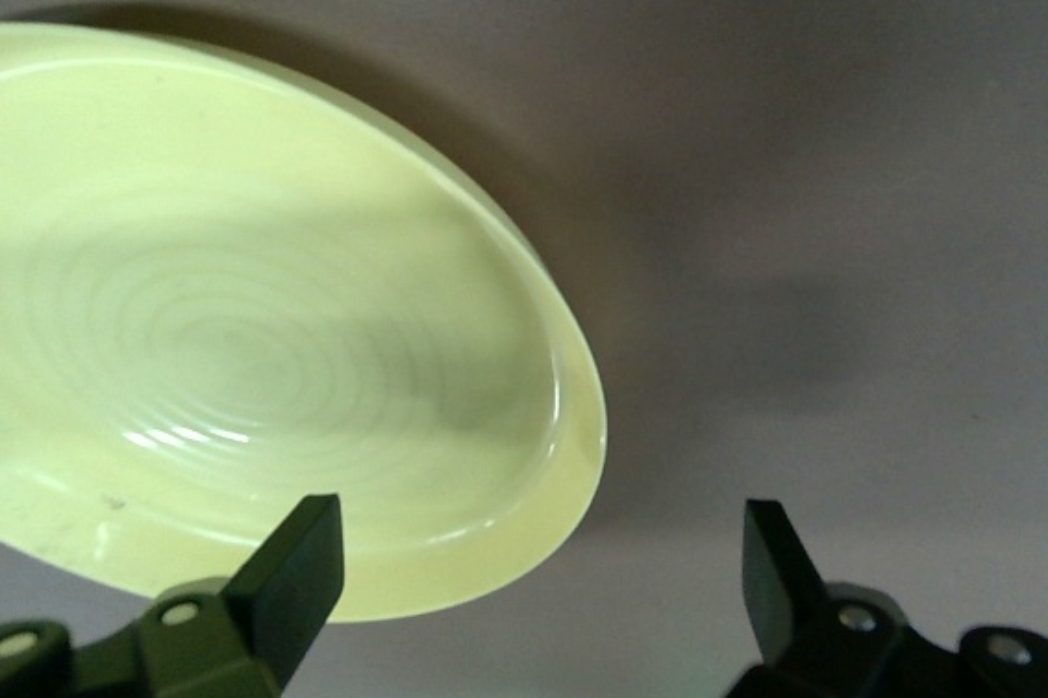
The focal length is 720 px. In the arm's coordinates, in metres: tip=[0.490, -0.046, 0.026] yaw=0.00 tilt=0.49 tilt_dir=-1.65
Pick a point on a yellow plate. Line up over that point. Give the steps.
Yellow plate: pixel (260, 349)
Spot straight below the gripper: (556, 450)
Offset right in the image ≈ -0.073 m
Offset up in the image ≈ 0.025 m
Image right, in the arm's axes = (cos(yaw), sin(yaw)) = (cos(0.00), sin(0.00)) = (1.000, 0.000)
Image up, in the arm's axes = (-sin(yaw), cos(yaw)) = (0.000, 1.000)
Move = offset right × image right + offset up × image up = -0.073 × (1.000, 0.000) + 0.025 × (0.000, 1.000) = (-0.073, 0.025) m
Target = tip + move = (0.490, -0.046) + (-0.073, 0.025) = (0.417, -0.021) m
Length of the move = √((-0.073)² + 0.025²) = 0.077 m
Lined up before moving (within 0.02 m)? 0.077 ≥ 0.02, so no
